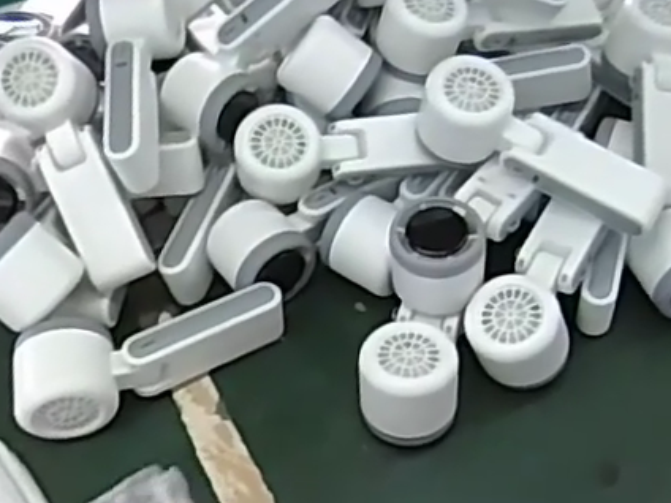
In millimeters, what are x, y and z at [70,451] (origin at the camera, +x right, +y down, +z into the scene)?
(-159, 121, 564)

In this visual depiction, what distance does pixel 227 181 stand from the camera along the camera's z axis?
646 millimetres

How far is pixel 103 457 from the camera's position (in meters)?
0.56

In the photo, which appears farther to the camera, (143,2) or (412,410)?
(143,2)

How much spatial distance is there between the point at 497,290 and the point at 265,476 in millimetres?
179

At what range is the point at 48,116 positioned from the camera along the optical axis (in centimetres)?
59.4

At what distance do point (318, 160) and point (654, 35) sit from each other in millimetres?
251

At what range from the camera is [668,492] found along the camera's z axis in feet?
1.74

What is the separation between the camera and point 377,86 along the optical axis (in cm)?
64.6

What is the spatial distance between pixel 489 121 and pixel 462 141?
22 millimetres

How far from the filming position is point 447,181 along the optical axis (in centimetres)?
63.9

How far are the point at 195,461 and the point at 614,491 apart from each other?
0.823 feet

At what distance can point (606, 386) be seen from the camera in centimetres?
57.2

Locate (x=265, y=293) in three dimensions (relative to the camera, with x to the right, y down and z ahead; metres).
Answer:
(-0.044, 0.027, 0.584)

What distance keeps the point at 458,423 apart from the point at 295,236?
15.9 centimetres

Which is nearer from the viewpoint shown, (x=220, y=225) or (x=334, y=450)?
(x=334, y=450)

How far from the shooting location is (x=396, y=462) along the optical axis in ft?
1.81

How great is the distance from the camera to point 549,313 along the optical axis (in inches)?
21.05

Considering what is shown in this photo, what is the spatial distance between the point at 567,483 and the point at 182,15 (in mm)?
414

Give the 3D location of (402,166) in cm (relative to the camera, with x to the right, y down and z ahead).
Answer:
(4.6, -5.8, 62.8)
